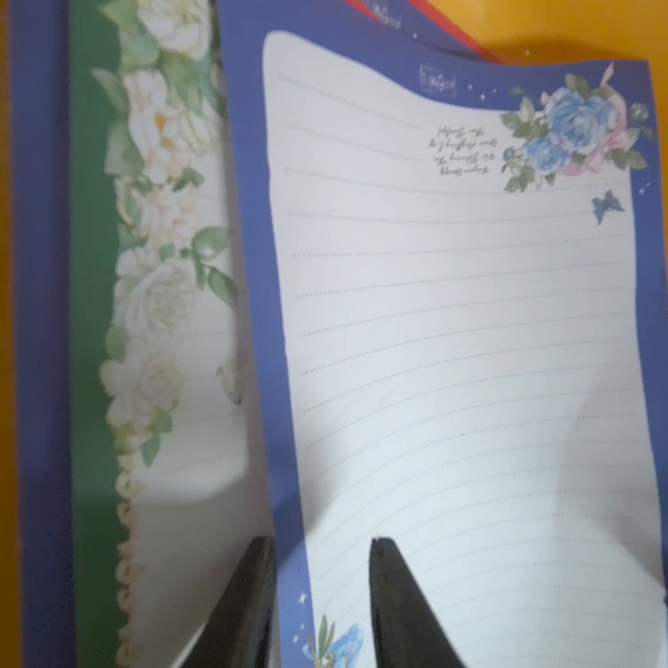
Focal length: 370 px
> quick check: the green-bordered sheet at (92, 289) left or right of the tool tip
Left
